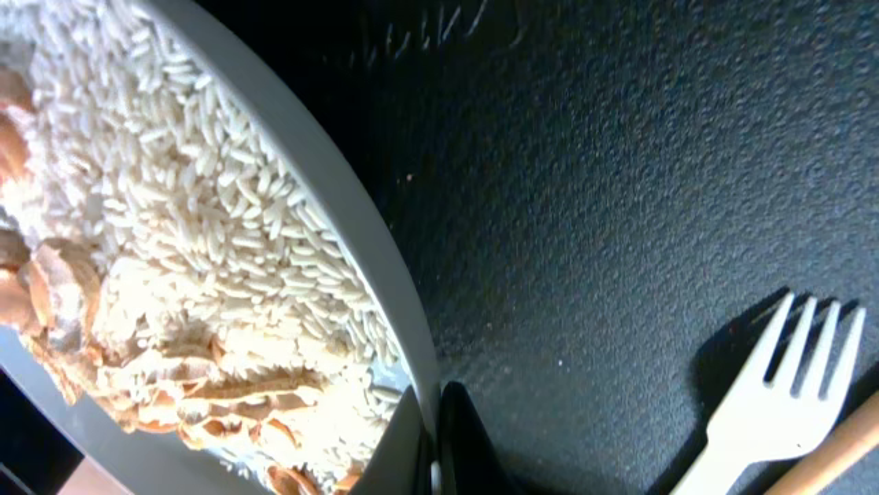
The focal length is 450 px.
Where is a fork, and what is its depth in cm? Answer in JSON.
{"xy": [771, 424], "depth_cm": 12.6}
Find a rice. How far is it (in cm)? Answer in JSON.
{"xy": [162, 184], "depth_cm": 10.9}
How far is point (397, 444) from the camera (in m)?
0.07
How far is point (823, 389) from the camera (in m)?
0.12
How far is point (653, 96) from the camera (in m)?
0.10
